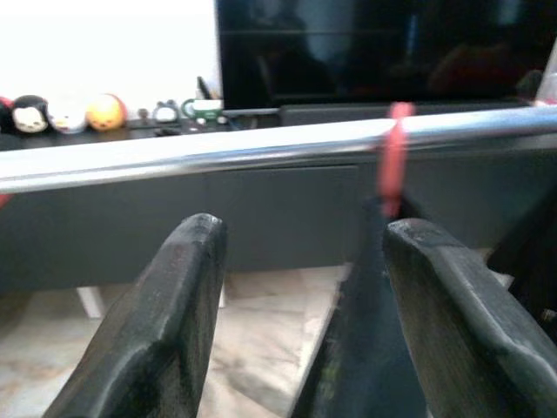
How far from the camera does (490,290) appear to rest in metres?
0.063

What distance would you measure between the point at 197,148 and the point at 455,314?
181mm

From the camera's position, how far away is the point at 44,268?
90.1cm

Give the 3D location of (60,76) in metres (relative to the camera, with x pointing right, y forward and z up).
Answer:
(-0.648, 1.022, 0.388)

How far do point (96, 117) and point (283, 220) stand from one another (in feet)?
2.024

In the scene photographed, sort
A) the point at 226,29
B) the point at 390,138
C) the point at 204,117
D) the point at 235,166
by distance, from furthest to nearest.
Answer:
the point at 204,117, the point at 226,29, the point at 235,166, the point at 390,138

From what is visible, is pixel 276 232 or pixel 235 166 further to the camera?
pixel 276 232

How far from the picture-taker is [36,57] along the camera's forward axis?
0.991 m

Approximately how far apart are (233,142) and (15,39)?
1.105 m

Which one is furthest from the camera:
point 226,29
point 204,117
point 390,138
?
point 204,117

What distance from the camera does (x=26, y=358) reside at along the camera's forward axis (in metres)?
0.975

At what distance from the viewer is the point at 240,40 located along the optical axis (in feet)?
3.029

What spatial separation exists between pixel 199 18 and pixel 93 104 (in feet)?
1.274

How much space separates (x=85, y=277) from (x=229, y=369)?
455mm

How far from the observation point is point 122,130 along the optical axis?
1.034 meters

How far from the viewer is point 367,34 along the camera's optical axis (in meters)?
0.955

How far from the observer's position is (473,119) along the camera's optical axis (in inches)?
9.71

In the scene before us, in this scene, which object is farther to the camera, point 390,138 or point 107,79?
point 107,79

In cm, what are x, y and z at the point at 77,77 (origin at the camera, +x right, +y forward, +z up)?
(-60.1, 103.0, 38.8)

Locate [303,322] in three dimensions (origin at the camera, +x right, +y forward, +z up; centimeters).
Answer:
(6.3, 106.8, -34.3)

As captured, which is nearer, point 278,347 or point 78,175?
point 78,175

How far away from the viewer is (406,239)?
0.273 ft
